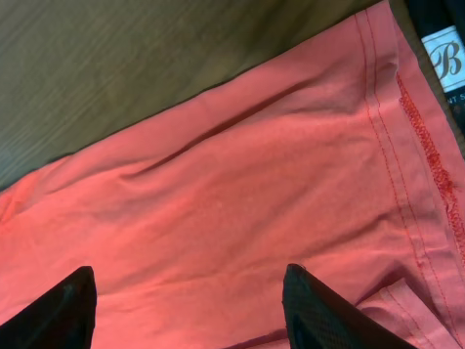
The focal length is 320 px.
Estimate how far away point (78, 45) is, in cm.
30.2
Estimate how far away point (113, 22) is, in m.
0.284
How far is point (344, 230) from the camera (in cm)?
22.0
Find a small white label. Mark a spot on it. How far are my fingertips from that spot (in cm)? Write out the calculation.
Where the fingertips would meet: pixel (186, 291), depth ≈ 9.5 cm
Small white label: pixel (443, 44), depth ≈ 19.0 cm
Ahead = object depth - fingertip depth = 19.0 - 9.5 = 9.5 cm
Right of the fingertips ≈ 15.5 cm
Down from the fingertips ≈ -11.3 cm
Straight-line distance = sqrt(ahead^2 + right^2 + down^2) = sqrt(9.5^2 + 15.5^2 + (-11.3)^2) = 21.4 cm
